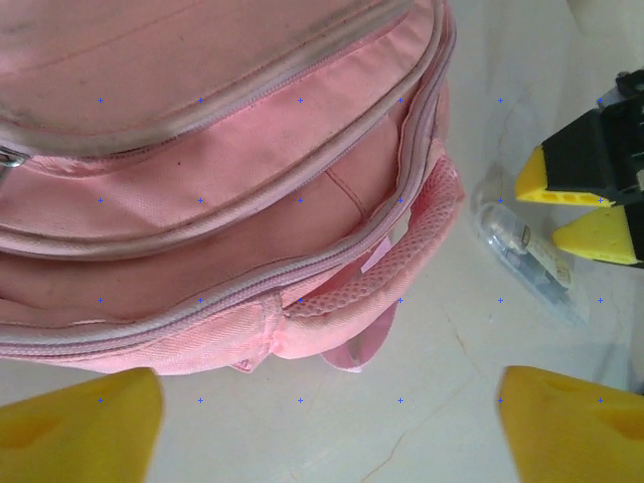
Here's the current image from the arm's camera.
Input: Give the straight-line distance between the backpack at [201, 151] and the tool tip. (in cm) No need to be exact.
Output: ~9 cm
